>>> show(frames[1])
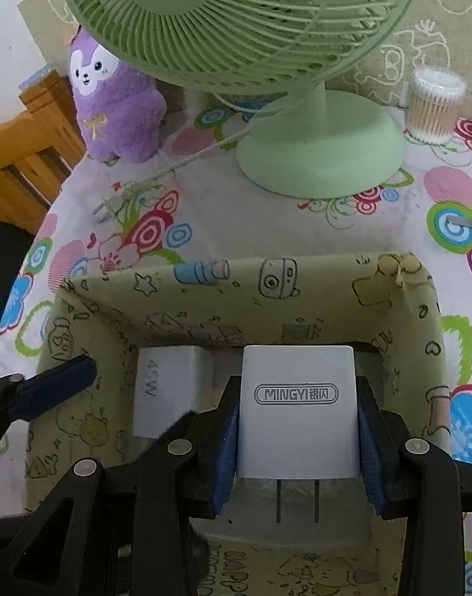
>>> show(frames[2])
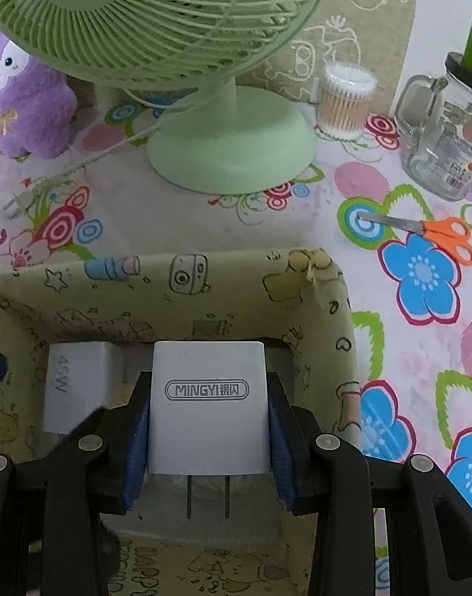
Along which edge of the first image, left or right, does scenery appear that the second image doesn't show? left
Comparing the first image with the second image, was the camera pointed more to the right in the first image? no
